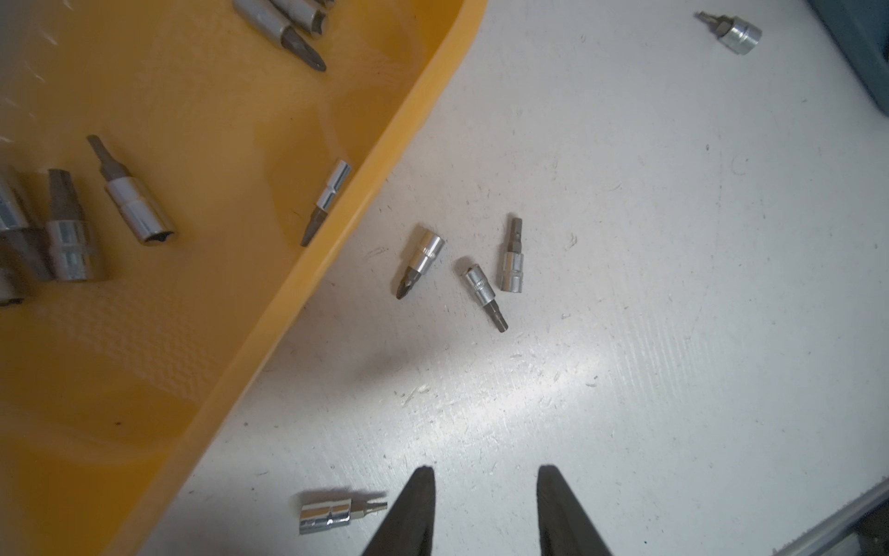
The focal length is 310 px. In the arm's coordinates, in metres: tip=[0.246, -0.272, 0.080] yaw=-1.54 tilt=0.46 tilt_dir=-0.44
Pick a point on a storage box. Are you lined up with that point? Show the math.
Storage box: pixel (288, 318)
Going straight down, the gripper lands at: (432, 388)
Gap right in the picture ≈ -0.046 m
Gap up in the picture ≈ 0.044 m
Picture right, in the arm's axes = (cos(yaw), sin(yaw)) = (cos(-1.54), sin(-1.54)) = (0.031, -1.000)
Picture up, in the arm's axes = (-sin(yaw), cos(yaw)) = (1.000, 0.031)
Move = gap right × picture right + gap up × picture up = -0.046 × (0.031, -1.000) + 0.044 × (1.000, 0.031) = (0.043, 0.047) m
Target = tip + move = (0.246, -0.272) + (0.043, 0.047) = (0.289, -0.225) m
Distance to move = √(0.043² + 0.047²) = 0.064 m
Lined up (within 0.02 m)? 0.064 ≥ 0.02, so no
